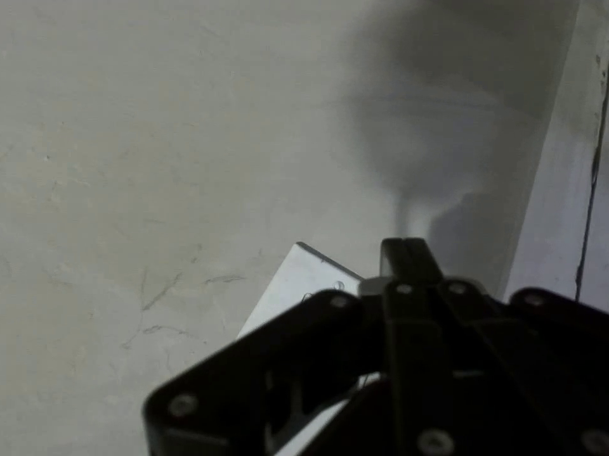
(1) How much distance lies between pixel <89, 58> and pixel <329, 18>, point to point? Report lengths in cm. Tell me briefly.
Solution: From pixel <89, 58> to pixel <329, 18> it is 21.7 cm.
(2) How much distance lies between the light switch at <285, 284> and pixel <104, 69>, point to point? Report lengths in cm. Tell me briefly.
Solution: From the light switch at <285, 284> to pixel <104, 69> it is 21.1 cm.
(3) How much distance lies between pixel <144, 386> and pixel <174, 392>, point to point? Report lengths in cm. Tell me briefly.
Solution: From pixel <144, 386> to pixel <174, 392> it is 18.5 cm.
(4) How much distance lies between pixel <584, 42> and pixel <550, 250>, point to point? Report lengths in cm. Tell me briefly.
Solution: From pixel <584, 42> to pixel <550, 250> it is 32.2 cm.
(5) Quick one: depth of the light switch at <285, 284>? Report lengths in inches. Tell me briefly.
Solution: Measured from the camera, the light switch at <285, 284> is 11.9 in away.
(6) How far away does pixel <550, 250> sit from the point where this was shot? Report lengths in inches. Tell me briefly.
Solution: The range from the camera to pixel <550, 250> is 14.4 in.
